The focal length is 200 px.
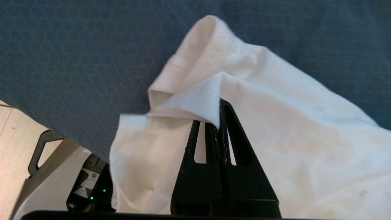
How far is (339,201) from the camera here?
0.16 metres

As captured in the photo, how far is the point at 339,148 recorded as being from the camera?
15.1 cm

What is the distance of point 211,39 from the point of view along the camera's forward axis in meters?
0.13

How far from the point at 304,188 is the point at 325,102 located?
0.233 feet

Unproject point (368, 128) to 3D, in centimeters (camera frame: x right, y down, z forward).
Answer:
(13.4, 1.5, 15.2)

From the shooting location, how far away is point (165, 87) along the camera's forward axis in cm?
14.9

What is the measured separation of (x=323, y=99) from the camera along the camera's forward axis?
0.512ft

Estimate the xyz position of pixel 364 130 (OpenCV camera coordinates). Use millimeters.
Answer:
(131, 16, 151)

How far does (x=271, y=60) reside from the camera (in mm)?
149

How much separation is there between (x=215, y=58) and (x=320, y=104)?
9.3 cm

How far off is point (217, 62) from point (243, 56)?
0.02 meters

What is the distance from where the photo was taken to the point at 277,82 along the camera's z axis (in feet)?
0.49

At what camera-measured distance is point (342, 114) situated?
6.22 inches

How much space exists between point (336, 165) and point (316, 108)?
48 mm

